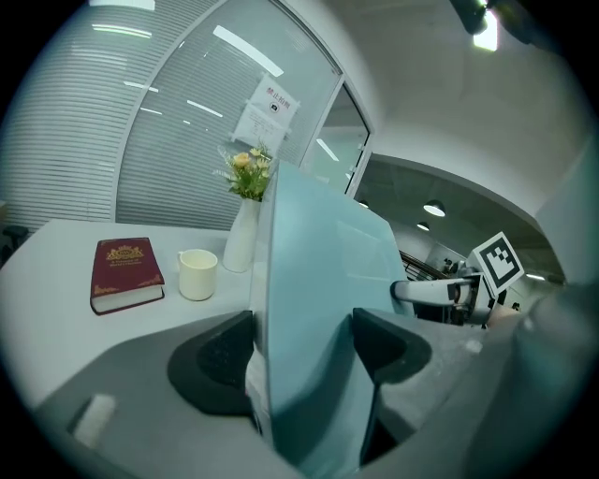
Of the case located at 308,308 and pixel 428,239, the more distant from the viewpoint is pixel 428,239.
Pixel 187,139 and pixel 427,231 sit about 6.6 meters from each other.
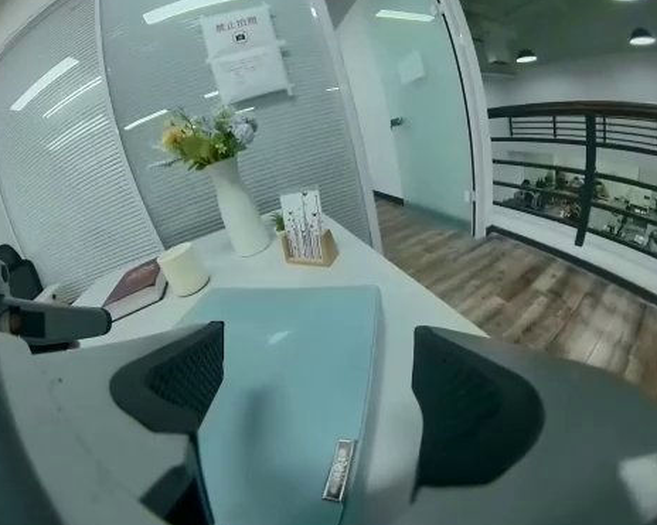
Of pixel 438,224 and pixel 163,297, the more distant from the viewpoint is pixel 438,224.
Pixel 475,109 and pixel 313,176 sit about 1.2 meters from each other.
